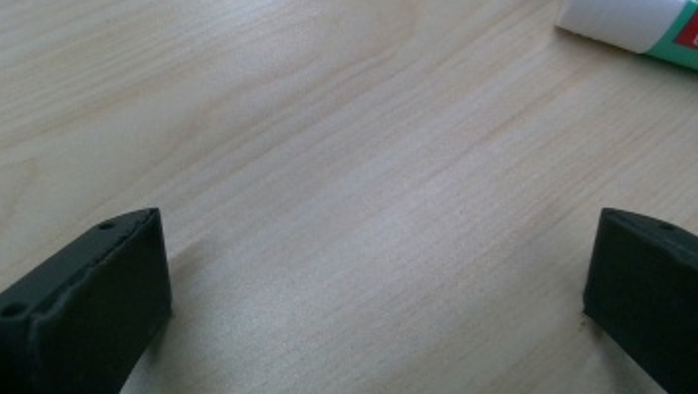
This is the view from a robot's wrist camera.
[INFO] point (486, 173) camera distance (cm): 11.7
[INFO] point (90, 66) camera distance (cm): 13.0
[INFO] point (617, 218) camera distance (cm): 8.0
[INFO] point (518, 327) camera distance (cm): 9.9
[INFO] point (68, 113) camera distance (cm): 12.2
